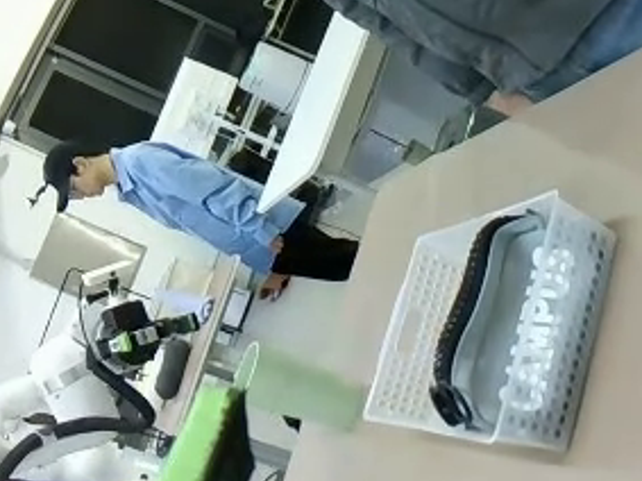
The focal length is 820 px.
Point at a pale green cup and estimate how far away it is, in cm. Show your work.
Location: (280, 382)
Endpoints: (240, 368), (360, 416)
Span in pixels = √((360 − 240)² + (416 − 368)²) = 129 px
Real span ≈ 16.8 cm
Distance = focal length × real span ÷ span in pixels = 820 × 16.8 ÷ 129 = 106.8 cm
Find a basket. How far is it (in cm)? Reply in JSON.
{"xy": [541, 343], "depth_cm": 65.3}
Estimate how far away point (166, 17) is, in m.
5.334
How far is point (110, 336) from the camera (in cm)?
109.5
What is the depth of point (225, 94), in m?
4.210
